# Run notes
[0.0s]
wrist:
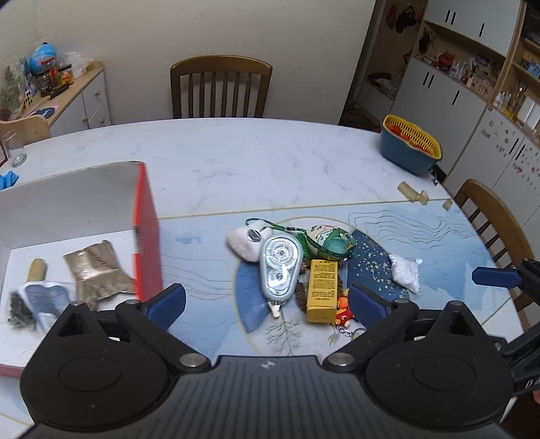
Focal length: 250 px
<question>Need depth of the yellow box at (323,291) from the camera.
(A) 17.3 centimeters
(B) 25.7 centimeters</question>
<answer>B</answer>
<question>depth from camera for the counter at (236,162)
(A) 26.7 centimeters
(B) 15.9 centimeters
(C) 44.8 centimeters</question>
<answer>C</answer>
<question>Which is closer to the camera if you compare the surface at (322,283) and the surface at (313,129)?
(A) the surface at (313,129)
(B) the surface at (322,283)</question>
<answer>B</answer>
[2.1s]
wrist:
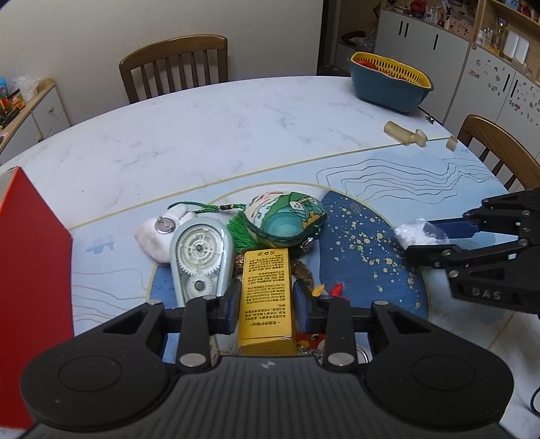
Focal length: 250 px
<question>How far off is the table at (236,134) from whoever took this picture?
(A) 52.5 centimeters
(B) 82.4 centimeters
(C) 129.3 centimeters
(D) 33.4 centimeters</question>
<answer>D</answer>
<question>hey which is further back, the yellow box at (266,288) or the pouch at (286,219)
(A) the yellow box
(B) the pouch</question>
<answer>B</answer>
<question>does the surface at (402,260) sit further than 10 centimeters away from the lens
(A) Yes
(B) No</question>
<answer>A</answer>
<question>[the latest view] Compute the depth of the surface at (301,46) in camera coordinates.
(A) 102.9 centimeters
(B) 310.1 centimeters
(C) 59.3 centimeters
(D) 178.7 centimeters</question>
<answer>A</answer>
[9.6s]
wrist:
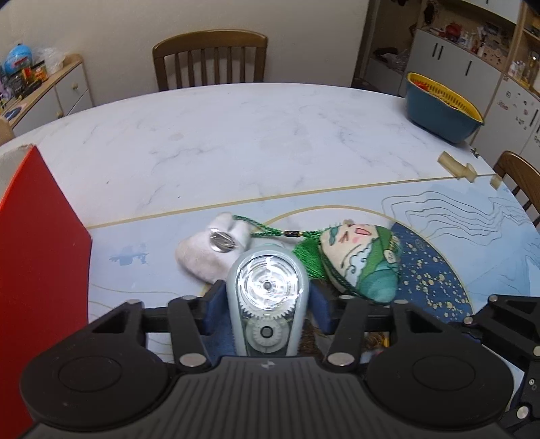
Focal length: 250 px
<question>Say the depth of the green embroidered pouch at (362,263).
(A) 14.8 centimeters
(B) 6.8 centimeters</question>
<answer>A</answer>
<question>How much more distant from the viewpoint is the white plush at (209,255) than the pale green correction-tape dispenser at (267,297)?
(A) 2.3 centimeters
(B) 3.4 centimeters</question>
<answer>B</answer>
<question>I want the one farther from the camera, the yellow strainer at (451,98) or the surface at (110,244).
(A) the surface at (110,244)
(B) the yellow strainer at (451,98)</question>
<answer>B</answer>
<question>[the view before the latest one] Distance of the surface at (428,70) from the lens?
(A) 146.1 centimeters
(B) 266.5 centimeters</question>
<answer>A</answer>
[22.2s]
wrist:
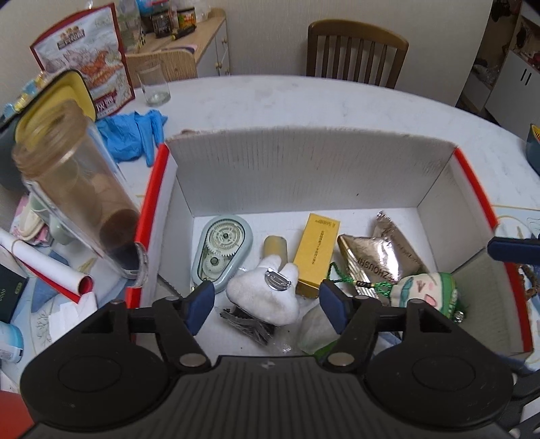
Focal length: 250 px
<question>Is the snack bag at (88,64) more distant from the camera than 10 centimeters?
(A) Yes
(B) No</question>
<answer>A</answer>
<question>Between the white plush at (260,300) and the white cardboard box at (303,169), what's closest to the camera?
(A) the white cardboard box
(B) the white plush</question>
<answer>B</answer>
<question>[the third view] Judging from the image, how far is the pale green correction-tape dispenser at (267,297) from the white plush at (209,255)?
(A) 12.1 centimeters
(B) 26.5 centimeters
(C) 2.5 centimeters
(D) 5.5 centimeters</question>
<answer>D</answer>
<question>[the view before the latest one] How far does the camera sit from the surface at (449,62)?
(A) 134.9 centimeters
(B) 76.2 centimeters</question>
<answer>A</answer>
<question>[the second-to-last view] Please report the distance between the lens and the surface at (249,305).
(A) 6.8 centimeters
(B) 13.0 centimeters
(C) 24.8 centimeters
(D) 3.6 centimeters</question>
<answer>B</answer>
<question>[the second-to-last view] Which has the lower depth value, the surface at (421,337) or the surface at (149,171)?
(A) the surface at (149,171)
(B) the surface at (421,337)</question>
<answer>B</answer>
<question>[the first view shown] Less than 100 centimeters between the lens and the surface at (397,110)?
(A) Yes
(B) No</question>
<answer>B</answer>
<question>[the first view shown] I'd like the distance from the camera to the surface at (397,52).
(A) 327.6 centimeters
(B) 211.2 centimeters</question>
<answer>B</answer>
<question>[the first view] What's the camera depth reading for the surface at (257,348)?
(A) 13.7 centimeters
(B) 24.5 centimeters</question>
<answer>B</answer>
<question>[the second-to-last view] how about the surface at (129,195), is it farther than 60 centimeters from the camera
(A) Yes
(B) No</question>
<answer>B</answer>
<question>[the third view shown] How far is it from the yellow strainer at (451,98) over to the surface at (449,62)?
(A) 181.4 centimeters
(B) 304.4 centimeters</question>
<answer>A</answer>
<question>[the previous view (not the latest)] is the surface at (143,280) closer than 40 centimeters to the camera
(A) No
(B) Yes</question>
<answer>B</answer>
